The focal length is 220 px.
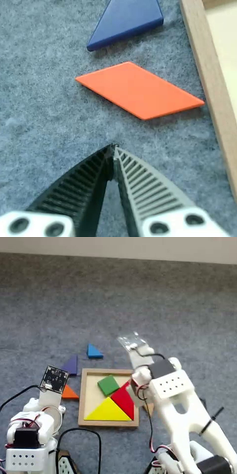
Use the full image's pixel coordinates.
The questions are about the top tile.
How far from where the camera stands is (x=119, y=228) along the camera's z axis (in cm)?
13.2

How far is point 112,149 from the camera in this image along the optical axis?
0.127m

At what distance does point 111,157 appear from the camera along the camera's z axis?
11.7cm

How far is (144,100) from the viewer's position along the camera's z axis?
0.123m

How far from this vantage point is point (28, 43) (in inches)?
5.77

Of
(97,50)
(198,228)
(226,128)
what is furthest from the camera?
(97,50)

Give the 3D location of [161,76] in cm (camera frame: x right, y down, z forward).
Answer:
(2.5, -2.5, 13.1)

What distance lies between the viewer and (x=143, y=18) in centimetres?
12.6

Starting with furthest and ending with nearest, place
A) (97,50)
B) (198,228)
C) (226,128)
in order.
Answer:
(97,50) > (226,128) > (198,228)

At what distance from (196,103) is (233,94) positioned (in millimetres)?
22

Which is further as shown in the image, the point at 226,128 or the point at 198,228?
the point at 226,128

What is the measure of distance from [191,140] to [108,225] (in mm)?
70

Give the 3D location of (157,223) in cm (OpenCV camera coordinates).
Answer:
(1.3, 3.5, 7.3)

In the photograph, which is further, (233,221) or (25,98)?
(25,98)

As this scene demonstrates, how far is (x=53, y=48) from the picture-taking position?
0.143 meters

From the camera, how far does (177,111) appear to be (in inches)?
5.06

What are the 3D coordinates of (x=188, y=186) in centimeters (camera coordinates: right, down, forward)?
(4.0, 3.9, 12.6)

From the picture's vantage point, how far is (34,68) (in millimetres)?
145

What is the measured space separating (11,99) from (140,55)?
0.288ft

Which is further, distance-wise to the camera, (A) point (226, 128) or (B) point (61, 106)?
(B) point (61, 106)

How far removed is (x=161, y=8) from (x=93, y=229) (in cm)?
12.5

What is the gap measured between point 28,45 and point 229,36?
0.400 feet

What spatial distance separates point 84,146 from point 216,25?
0.103 meters
